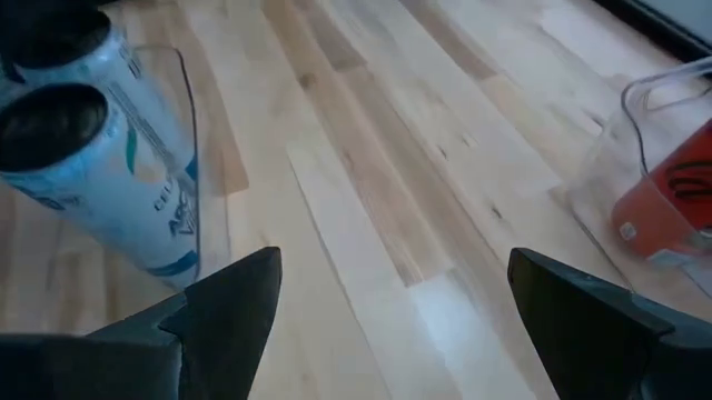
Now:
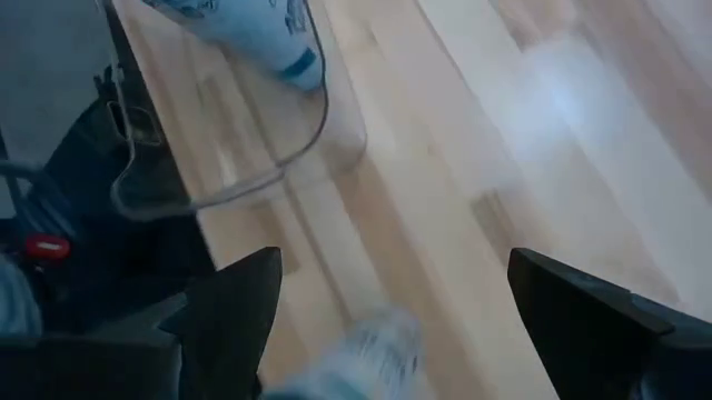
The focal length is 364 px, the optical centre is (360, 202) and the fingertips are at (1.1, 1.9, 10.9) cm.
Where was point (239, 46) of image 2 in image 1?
[110, 239]
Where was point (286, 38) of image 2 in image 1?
[167, 239]
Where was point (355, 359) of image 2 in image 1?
out of view
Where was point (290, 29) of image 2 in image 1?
[174, 231]
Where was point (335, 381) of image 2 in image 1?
out of view
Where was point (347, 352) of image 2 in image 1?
out of view
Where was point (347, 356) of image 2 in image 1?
out of view
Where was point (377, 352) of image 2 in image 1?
out of view
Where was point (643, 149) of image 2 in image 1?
out of view
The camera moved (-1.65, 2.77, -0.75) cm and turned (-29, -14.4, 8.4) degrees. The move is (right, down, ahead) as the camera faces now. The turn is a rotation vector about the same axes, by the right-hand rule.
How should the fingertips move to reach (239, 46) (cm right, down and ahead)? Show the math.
Same point in image 1: (110, 239)
Lens distortion: small, but the shift is too small to rely on once the turn is undone
Estimated depth ≈ 24.3 cm
Right of the camera = (x − centre x) × depth ÷ focal length = (239 − 360) × 24.3 ÷ 364 = -8.1 cm
Down from the camera = (y − centre y) × depth ÷ focal length = (46 − 202) × 24.3 ÷ 364 = -10.4 cm
Offset = (right, down, depth) − fingertips = (-8.1, -10.4, 24.3) − (1.1, 1.9, 10.9) = (-9.2, -12.3, 13.4) cm
Between the fingers? no
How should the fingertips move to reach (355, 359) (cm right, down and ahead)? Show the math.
Same point in image 1: out of view, so can't triangulate
Estimated depth ≈ 17.9 cm
Right of the camera = (x − centre x) × depth ÷ focal length = (355 − 360) × 17.9 ÷ 364 = -0.2 cm
Down from the camera = (y − centre y) × depth ÷ focal length = (359 − 202) × 17.9 ÷ 364 = 7.7 cm
Offset = (right, down, depth) − fingertips = (-0.2, 7.7, 17.9) − (1.1, 1.9, 10.9) = (-1.3, 5.8, 7.0) cm
Between the fingers? no
